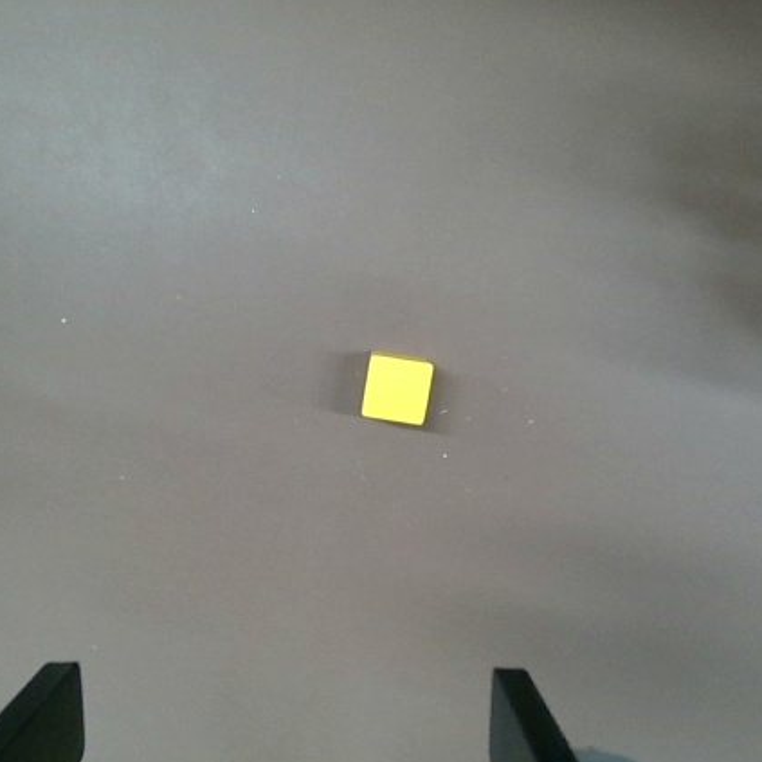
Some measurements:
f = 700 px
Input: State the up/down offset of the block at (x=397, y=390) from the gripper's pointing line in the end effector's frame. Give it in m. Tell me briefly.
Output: 0.046 m up in the wrist view.
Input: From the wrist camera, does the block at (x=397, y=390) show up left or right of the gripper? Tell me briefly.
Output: Right!
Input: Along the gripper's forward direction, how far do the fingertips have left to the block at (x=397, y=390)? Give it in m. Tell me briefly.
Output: About 0.415 m, forward only.
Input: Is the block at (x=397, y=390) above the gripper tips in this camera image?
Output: Yes.
